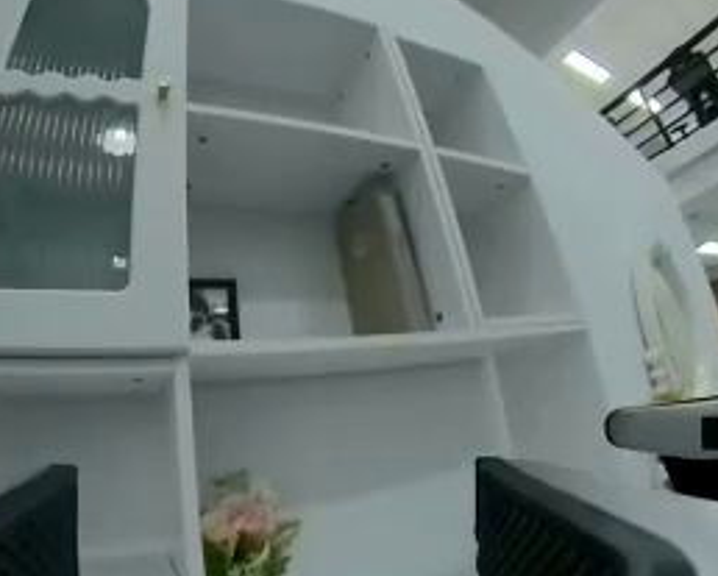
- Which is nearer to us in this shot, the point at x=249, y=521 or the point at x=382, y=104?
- the point at x=249, y=521
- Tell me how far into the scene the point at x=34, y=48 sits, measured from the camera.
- 15.4in
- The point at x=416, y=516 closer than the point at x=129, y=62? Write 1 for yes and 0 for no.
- 0
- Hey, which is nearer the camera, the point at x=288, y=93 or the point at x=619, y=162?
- the point at x=288, y=93
